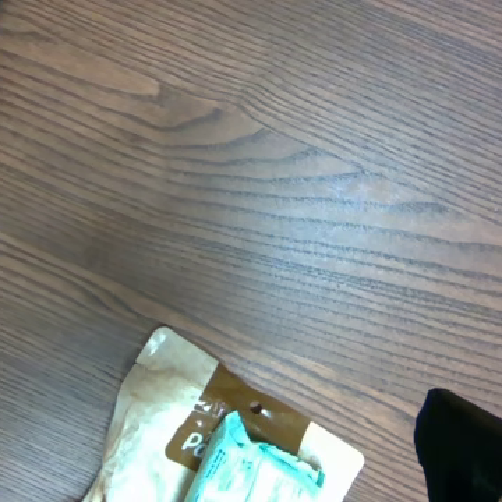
[INFO] jaw tips to the teal packet at pixel (x=251, y=473) forward along the approach axis: 0.099 m.
[INFO] the teal packet at pixel (x=251, y=473) left or right of hand: Right.
[INFO] wrist frame vert delta from the gripper's centerline to the teal packet at pixel (x=251, y=473): Down 0.146 m.
